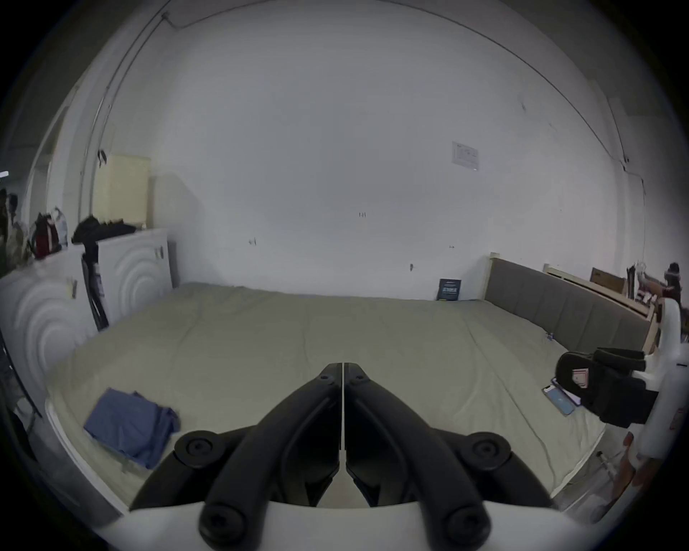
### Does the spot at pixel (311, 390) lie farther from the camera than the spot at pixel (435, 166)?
no

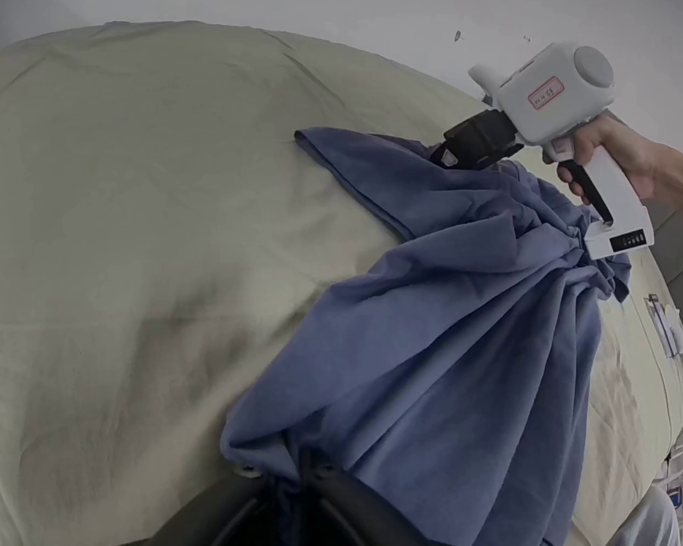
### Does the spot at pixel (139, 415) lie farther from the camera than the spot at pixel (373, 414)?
no

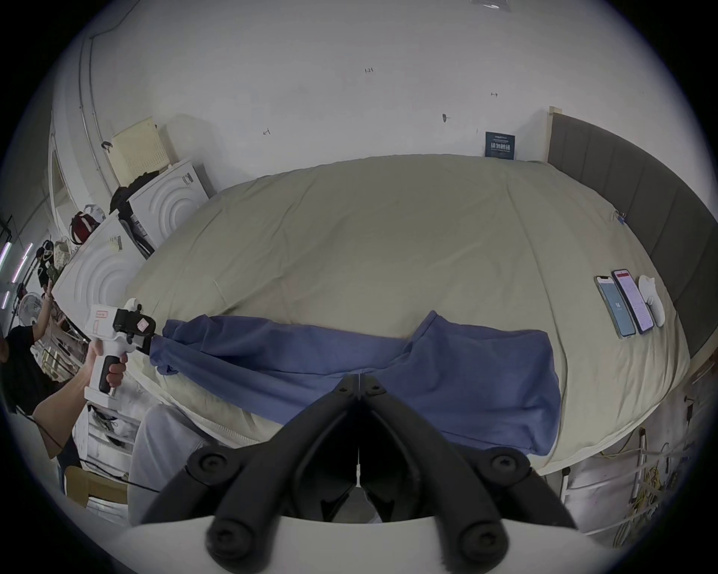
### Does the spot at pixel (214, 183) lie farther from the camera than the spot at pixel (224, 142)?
yes

